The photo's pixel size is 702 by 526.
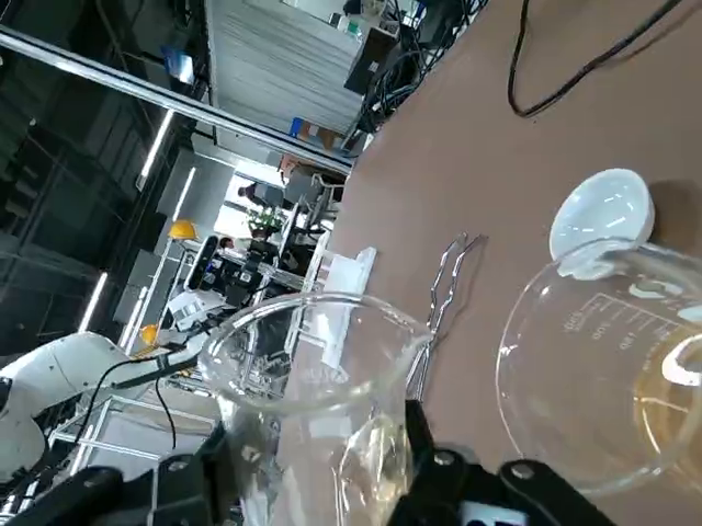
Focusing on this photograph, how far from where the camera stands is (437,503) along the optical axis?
8.2 cm

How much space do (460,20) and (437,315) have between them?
591 millimetres

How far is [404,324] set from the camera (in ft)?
0.452

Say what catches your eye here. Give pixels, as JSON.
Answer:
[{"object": "small glass beaker", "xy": [318, 407]}]

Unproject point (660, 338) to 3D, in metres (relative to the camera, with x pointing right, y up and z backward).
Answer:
(0.119, -0.028, -0.163)

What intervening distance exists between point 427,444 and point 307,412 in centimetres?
3.5

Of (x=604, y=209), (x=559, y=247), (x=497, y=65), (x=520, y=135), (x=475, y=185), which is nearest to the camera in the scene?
(x=604, y=209)

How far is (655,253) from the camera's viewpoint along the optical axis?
119 mm

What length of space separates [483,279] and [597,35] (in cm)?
22.1

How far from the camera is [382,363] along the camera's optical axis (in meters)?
0.143

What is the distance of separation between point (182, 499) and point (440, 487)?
54 millimetres

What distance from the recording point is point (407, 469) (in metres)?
0.121

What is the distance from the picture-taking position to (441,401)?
1.274 ft

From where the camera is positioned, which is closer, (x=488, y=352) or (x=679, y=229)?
(x=679, y=229)

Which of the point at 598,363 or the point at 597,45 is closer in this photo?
the point at 598,363

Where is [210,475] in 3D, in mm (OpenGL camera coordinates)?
(-36, -53, -106)

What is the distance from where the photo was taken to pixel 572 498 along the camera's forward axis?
0.089m

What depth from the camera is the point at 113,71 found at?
1.151 m
